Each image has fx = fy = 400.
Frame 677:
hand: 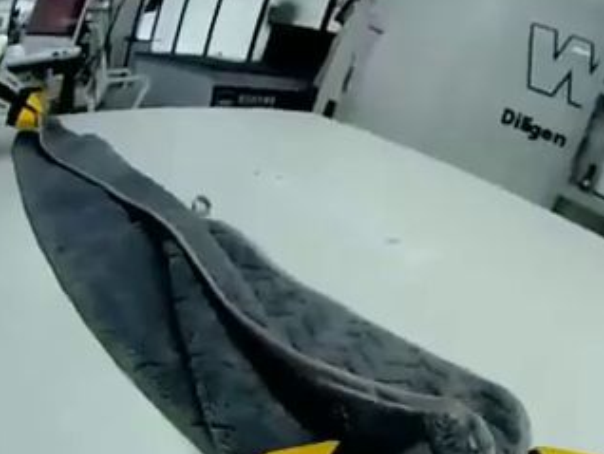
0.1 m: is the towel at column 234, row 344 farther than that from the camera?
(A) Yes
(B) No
A

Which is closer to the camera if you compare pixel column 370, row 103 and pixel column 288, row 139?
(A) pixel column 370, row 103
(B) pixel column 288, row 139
B

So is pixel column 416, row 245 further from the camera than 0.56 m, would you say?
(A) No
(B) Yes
A

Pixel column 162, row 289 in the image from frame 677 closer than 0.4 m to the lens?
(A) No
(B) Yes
B

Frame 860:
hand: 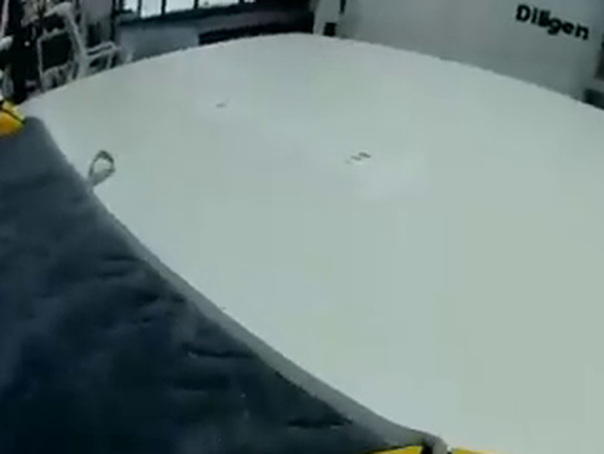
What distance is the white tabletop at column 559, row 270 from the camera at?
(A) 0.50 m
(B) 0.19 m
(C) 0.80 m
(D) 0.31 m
B

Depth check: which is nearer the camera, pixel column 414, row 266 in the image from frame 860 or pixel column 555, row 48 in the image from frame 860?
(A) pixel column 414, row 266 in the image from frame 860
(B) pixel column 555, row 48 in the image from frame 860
A

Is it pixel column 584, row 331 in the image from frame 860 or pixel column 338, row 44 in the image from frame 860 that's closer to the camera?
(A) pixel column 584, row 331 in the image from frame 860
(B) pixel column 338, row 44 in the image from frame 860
A

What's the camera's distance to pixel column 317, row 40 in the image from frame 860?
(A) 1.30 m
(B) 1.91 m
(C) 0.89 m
C

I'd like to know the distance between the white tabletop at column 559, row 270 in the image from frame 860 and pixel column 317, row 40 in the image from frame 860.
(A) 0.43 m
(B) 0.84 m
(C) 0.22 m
B

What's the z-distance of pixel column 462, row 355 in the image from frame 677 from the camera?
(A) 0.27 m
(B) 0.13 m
A

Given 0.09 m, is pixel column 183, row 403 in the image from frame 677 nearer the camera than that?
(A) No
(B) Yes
A

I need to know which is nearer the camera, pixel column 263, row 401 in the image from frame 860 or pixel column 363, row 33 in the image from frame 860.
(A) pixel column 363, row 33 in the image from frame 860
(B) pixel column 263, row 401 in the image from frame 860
B

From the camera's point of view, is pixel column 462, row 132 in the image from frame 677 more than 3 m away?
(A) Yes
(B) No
B

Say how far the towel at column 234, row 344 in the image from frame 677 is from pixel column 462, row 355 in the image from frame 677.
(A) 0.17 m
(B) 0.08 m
A

